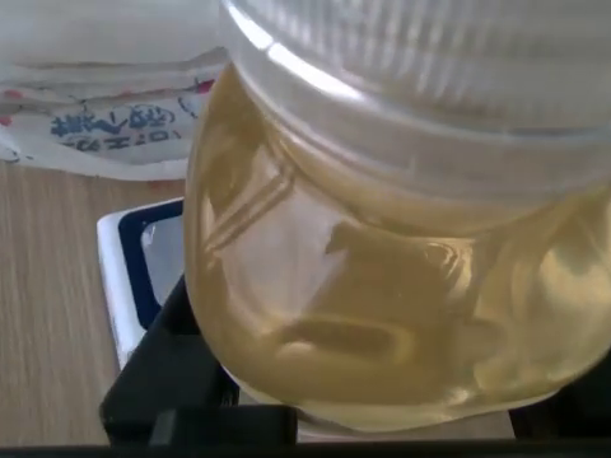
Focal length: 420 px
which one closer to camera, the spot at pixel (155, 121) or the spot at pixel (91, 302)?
The spot at pixel (91, 302).
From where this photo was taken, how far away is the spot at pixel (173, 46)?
0.436 m.
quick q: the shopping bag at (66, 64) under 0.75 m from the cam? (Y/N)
Y.
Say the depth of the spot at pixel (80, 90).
0.395 m.
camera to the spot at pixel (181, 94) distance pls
0.426 m.
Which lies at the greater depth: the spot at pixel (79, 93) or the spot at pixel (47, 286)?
The spot at pixel (79, 93).
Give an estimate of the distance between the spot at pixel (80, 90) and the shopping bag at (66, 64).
0.031 m.
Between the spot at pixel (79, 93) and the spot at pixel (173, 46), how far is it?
0.107 m.
